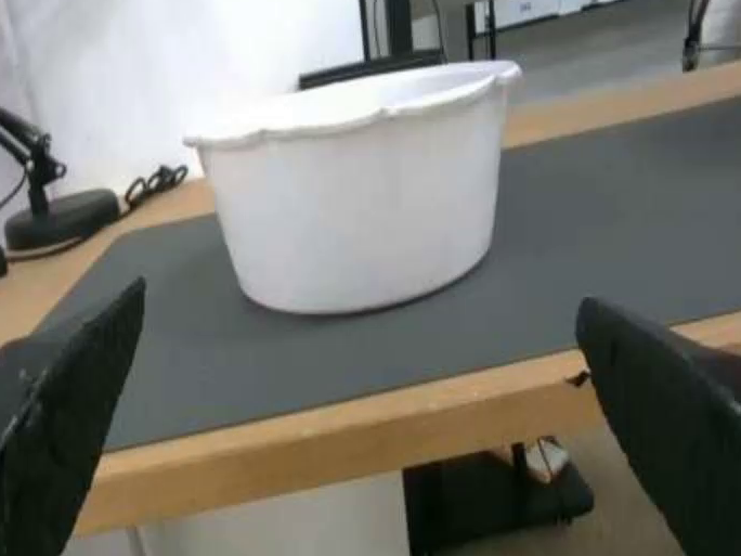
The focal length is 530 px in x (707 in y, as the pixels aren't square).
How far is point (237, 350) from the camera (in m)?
0.332
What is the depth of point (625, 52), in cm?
306.3
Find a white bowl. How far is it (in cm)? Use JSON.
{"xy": [356, 188], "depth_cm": 29.6}
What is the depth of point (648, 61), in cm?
308.5
